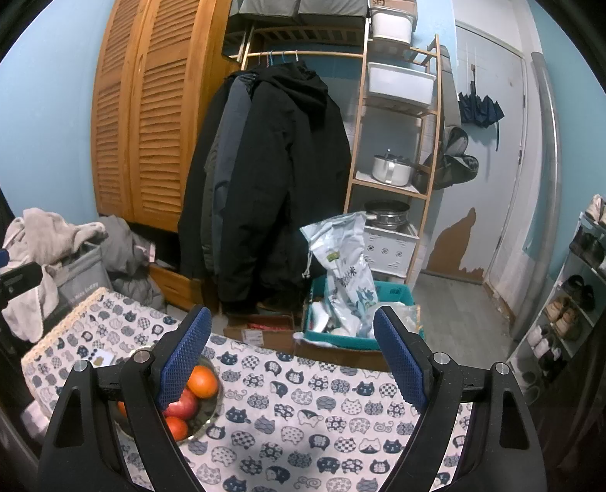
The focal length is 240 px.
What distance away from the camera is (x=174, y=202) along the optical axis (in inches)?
31.24

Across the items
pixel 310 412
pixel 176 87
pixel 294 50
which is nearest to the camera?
pixel 310 412

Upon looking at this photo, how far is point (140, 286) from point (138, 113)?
0.753 metres

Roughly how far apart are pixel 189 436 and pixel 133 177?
3.176 feet

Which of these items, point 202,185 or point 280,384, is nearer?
point 280,384

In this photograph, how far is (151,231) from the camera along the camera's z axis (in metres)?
1.021

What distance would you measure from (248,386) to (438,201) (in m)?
1.109

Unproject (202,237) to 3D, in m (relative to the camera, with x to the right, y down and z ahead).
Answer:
(-0.319, -0.028, 0.712)

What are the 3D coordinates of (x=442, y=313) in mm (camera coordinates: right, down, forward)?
(871, 416, 1261)

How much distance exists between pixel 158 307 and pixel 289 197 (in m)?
0.827

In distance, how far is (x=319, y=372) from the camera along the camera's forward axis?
1.497ft

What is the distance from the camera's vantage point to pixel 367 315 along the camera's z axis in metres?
0.657

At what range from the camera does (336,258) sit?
0.635 m

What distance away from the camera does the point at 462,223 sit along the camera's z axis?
57.05 inches

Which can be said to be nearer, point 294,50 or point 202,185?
point 202,185

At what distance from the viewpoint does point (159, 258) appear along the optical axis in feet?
3.402

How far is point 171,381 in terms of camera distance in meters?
0.065

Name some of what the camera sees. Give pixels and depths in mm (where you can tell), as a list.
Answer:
- apple [184, 406]: 298 mm
- bowl [211, 415]
- teal crate [396, 295]
